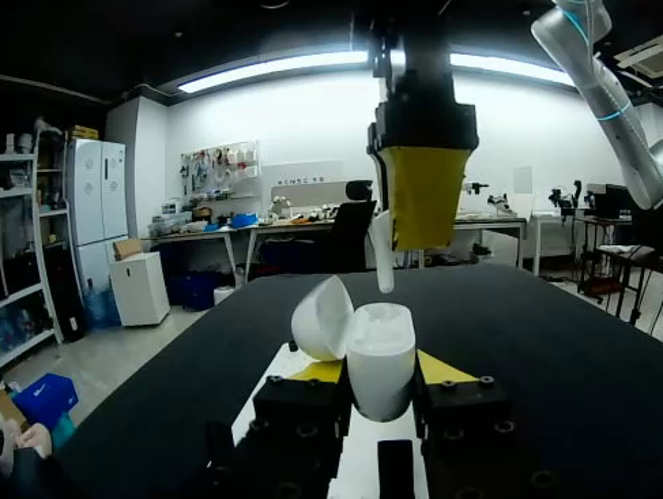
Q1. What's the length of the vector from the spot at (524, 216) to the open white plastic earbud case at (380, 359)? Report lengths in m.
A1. Approximately 2.783 m.

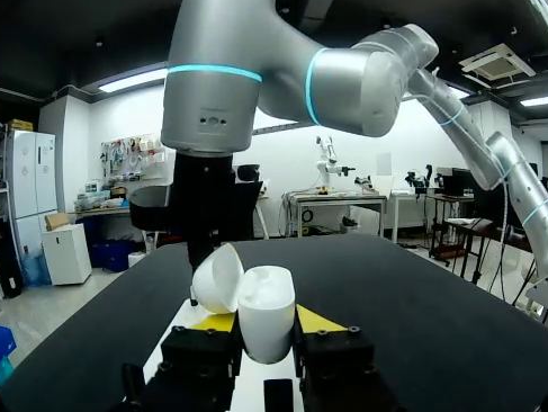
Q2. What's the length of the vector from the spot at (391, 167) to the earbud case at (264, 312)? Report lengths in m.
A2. Approximately 2.981 m.

